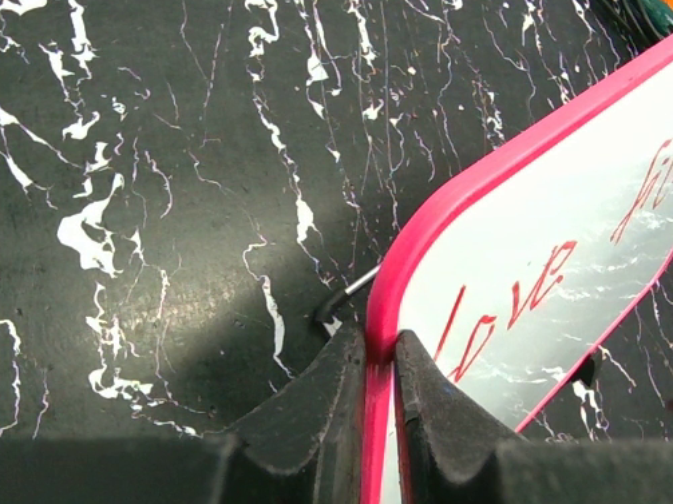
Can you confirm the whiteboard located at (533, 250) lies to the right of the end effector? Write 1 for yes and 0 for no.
1
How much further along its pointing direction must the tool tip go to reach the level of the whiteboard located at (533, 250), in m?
0.041
